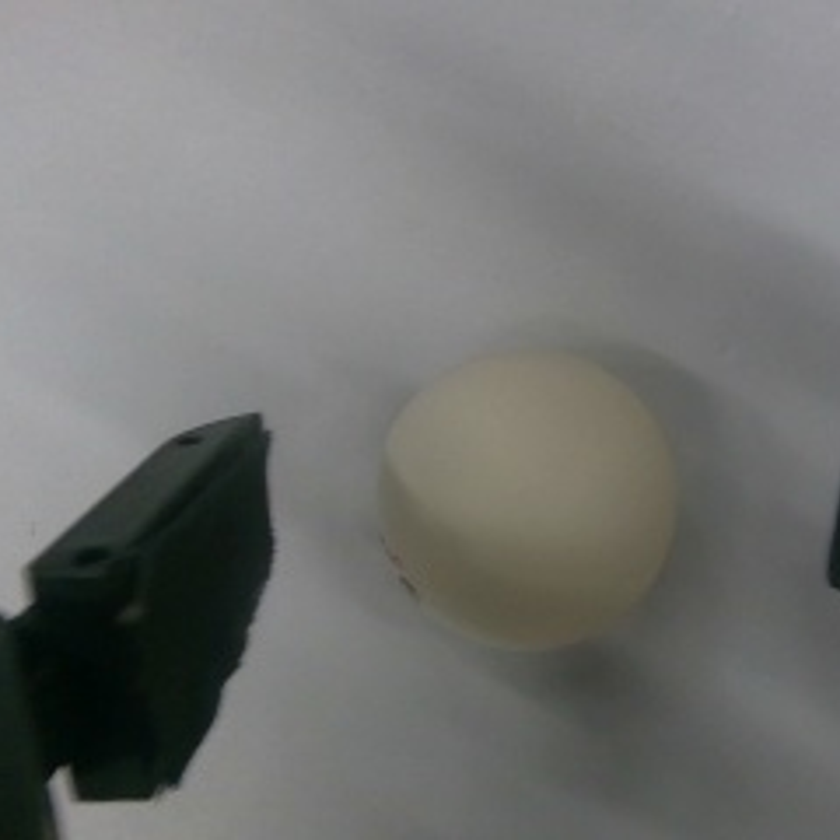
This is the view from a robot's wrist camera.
the cream-white ball @ (x=530, y=502) grip opening	3.8cm
the cream-white ball @ (x=530, y=502) camera distance	8.9cm
